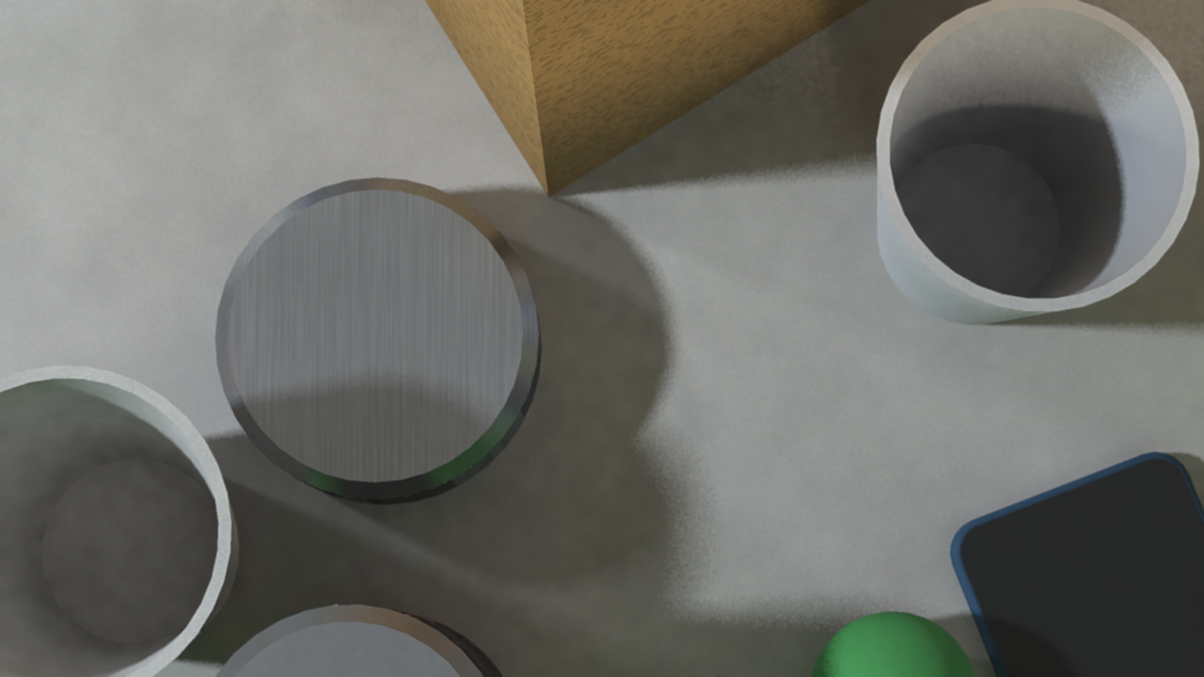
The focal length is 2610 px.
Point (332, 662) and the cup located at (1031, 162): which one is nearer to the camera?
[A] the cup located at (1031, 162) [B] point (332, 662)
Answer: [B] point (332, 662)
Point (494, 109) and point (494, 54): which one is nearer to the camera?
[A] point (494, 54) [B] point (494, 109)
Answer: [A] point (494, 54)
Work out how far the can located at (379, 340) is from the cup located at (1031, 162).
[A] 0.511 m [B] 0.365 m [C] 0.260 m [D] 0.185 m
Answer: [D] 0.185 m
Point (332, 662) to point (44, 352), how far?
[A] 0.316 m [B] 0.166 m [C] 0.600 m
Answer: [B] 0.166 m
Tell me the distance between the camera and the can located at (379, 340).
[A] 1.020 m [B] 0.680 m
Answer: [B] 0.680 m
